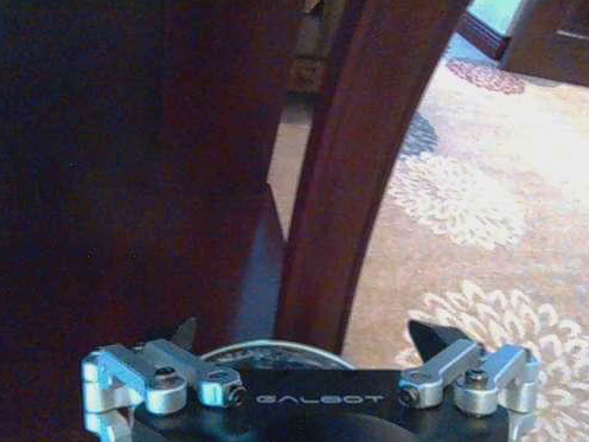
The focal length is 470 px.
The estimated depth of the curved table leg at (370, 136) from the camera is 14 inches.
In this image, the depth of the surface at (2, 391) is roughly 19 inches.
In this image, the depth of the surface at (89, 274) is roughly 24 inches.
